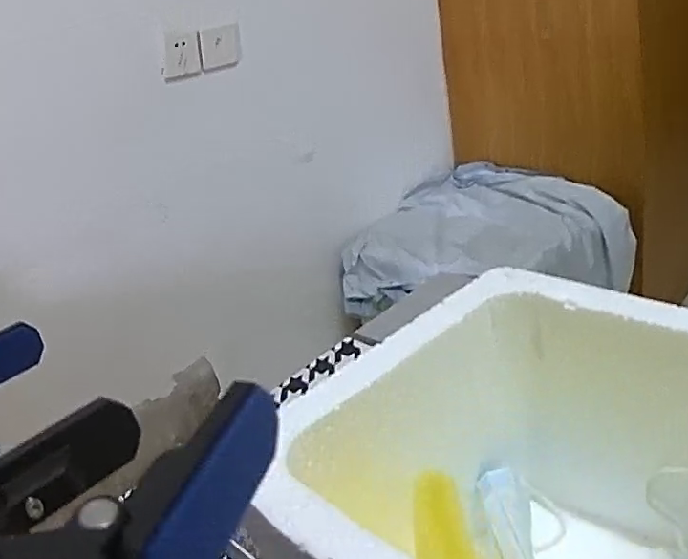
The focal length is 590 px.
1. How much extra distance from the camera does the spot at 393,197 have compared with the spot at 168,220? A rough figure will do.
Approximately 41 cm
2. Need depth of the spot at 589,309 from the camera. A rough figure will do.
Approximately 24 cm
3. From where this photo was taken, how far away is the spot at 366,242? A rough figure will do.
Approximately 143 cm
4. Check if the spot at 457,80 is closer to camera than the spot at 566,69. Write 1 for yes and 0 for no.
0
